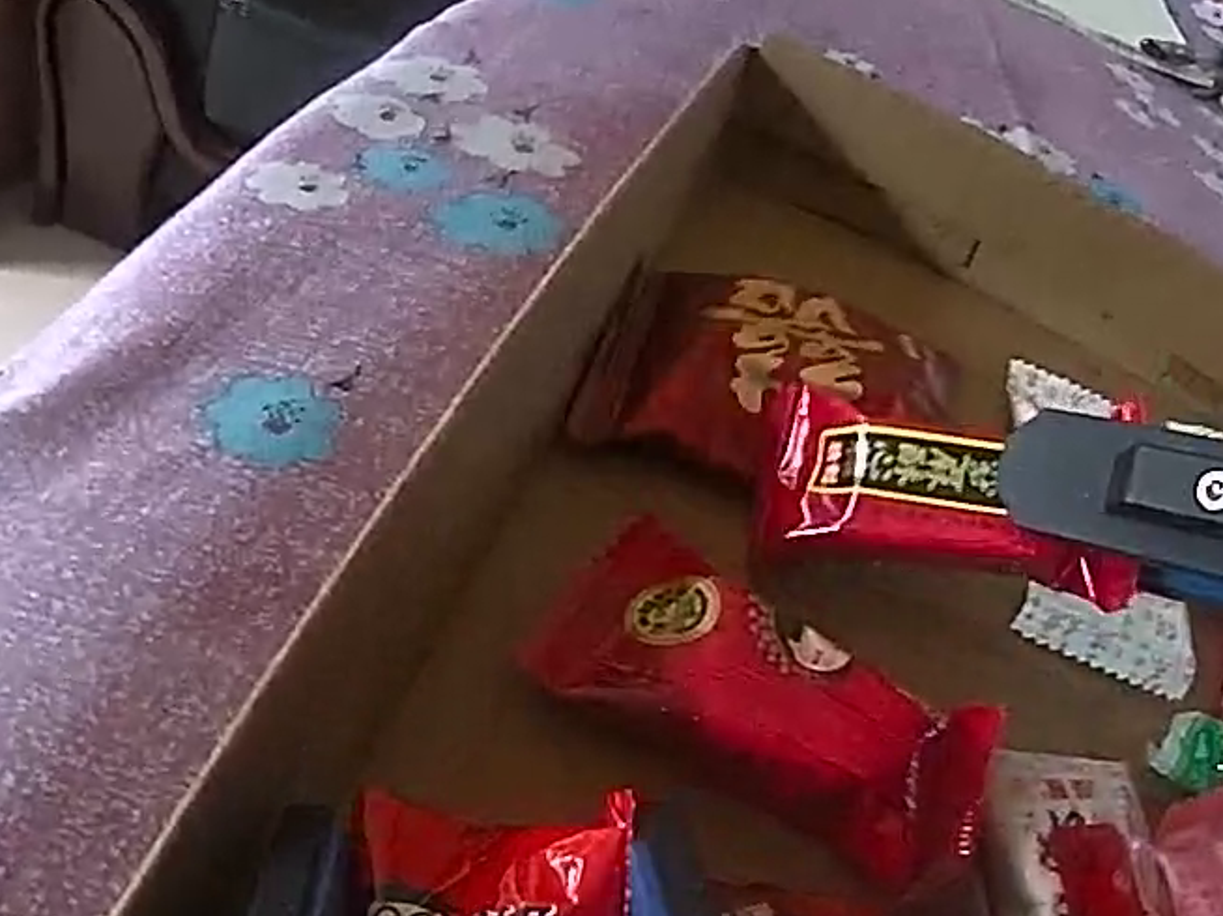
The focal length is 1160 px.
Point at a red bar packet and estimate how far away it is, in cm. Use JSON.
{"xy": [685, 374], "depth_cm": 19.7}
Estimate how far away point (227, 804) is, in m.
0.11
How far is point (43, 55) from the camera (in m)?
1.22
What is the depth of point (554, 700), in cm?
16.3
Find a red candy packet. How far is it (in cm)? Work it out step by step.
Location: (799, 729)
Edge pixels: (726, 789), (814, 631)
Span in pixels = √((814 - 726)² + (789 - 631)²) = 181 px
Physical span ≈ 2.5 cm
Distance from the camera = focal length · physical span / span in pixels = 1160 · 2.5 / 181 = 16.0 cm
